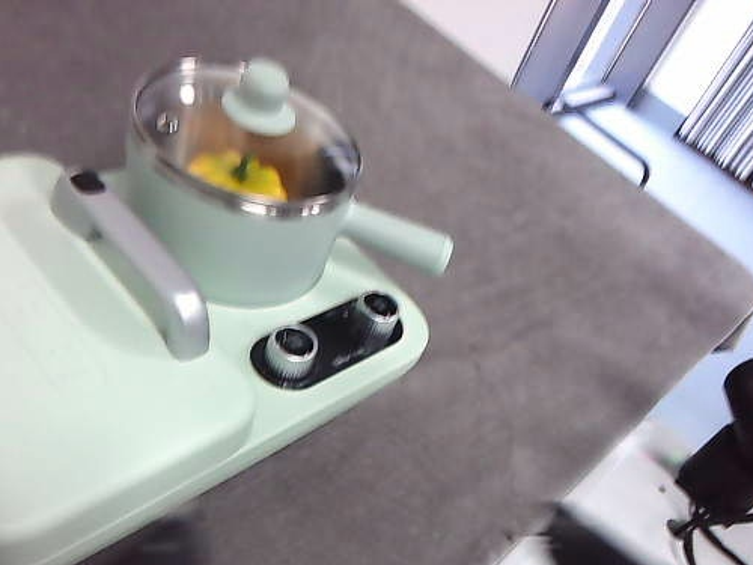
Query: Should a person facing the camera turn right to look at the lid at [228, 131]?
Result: Yes
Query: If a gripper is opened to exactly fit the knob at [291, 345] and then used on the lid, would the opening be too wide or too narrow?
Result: Too narrow
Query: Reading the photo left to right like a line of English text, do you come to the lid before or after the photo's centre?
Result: Before
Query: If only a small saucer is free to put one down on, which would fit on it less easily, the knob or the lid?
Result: The lid
